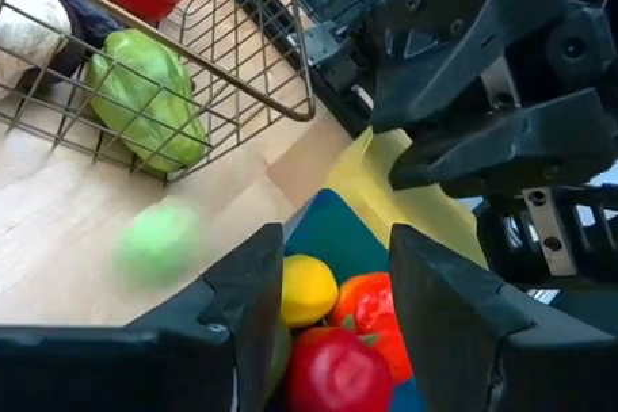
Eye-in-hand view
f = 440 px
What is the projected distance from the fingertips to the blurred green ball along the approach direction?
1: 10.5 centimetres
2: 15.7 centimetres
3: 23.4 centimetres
2
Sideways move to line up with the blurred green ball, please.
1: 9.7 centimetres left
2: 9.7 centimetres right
1
